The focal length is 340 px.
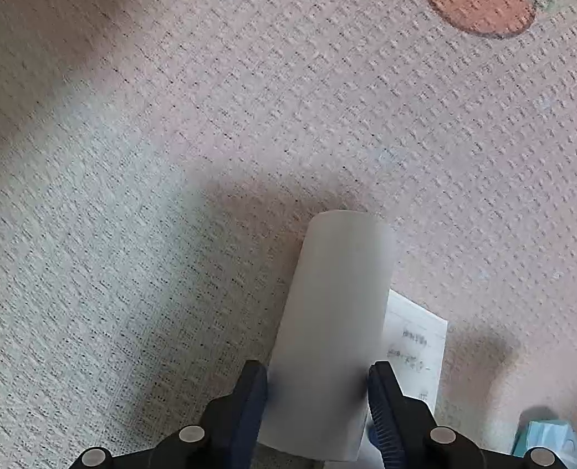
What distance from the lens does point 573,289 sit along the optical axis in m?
0.171

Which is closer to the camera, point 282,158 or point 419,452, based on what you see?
point 419,452

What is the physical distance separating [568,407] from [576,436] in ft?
0.115

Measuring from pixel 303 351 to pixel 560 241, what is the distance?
0.168 metres

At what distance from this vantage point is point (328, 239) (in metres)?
0.129

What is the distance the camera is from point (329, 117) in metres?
0.161

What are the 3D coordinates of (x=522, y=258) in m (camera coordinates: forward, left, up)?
(0.167, -0.138, -0.010)

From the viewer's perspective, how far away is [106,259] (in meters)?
0.131

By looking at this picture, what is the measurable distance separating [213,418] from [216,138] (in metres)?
0.126

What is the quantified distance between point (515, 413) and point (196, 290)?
0.274m

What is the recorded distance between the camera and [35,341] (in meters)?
0.104

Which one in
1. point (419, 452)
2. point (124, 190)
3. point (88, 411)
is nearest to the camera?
point (419, 452)

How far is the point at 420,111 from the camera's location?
154 mm

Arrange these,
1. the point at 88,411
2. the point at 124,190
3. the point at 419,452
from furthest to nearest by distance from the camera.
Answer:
1. the point at 124,190
2. the point at 88,411
3. the point at 419,452

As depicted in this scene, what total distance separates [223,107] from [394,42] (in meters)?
0.089

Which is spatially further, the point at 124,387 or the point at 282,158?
the point at 282,158

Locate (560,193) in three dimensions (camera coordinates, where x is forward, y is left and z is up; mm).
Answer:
(149, -153, 30)

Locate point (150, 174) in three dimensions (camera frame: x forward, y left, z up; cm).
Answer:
(15.1, 6.5, 3.0)

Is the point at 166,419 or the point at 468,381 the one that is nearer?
the point at 166,419

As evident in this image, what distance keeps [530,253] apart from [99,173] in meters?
0.234

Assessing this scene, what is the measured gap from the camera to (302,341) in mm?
114

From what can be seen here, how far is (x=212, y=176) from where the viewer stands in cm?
16.1

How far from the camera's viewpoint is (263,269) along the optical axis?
0.519 feet
